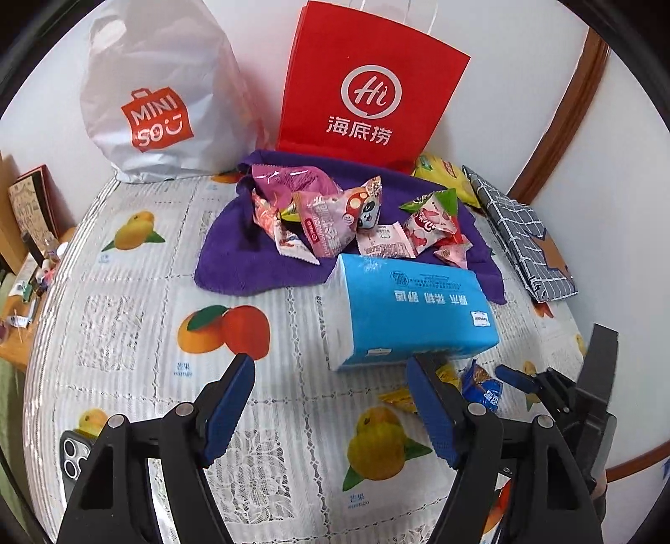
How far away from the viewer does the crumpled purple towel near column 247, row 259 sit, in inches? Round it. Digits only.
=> 8
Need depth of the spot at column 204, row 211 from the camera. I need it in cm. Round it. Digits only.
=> 28
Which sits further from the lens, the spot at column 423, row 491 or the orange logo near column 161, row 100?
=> orange logo near column 161, row 100
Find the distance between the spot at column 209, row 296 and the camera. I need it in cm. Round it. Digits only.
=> 22
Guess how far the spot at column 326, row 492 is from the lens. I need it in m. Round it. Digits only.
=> 0.15
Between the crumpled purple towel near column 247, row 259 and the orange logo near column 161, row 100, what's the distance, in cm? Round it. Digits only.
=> 23
